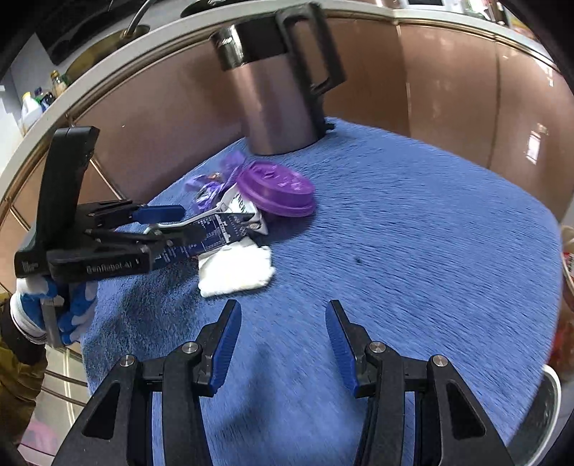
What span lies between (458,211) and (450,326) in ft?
0.395

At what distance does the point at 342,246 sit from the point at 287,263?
4.9cm

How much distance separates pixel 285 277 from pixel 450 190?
202mm

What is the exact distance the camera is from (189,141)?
0.433m

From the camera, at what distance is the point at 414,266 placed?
15.0 cm

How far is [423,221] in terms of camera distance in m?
0.172

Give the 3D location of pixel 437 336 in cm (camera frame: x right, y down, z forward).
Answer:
(10.2, 5.8, 11.1)

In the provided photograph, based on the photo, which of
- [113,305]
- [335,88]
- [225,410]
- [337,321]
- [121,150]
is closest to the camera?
[337,321]

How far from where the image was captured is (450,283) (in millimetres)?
130

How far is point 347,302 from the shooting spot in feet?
0.495

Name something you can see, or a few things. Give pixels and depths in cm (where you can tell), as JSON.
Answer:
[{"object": "white-rimmed bin", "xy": [549, 405]}, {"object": "bronze electric kettle", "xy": [276, 96], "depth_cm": 27.3}, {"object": "purple lid", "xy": [276, 191], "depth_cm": 19.4}, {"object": "white tissue", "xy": [237, 269], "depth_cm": 18.9}]

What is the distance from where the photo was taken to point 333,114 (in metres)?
0.610

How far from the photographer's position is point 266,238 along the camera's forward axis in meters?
0.216

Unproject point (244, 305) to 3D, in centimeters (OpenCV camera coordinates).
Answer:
(-3.1, 4.6, 17.4)

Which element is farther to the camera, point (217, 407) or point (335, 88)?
point (335, 88)

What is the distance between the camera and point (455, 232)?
15.4 cm

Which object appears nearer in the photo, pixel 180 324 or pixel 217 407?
pixel 217 407

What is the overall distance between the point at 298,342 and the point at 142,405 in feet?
0.362
